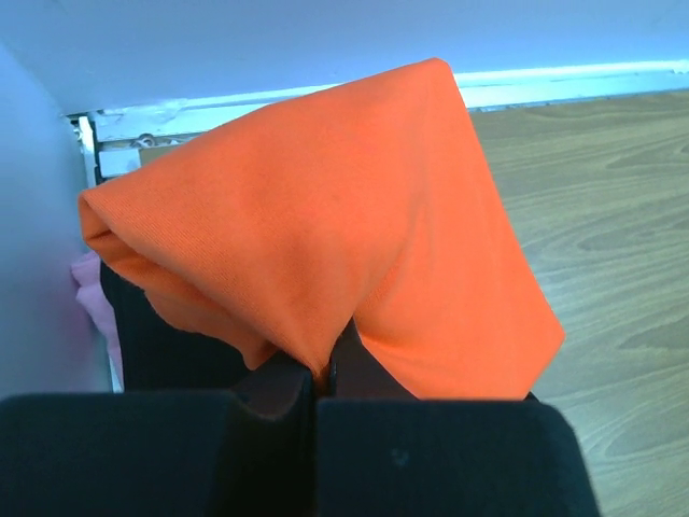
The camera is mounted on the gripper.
Report the depth value at pixel column 109, row 170. No need to be exact. Don't use digits. Thirteen inches
Is pixel column 220, row 73 in front of pixel column 599, row 113, as seen from the camera? Yes
What's the depth to pixel column 241, row 327? No need to be exact. Don't use digits. Four inches
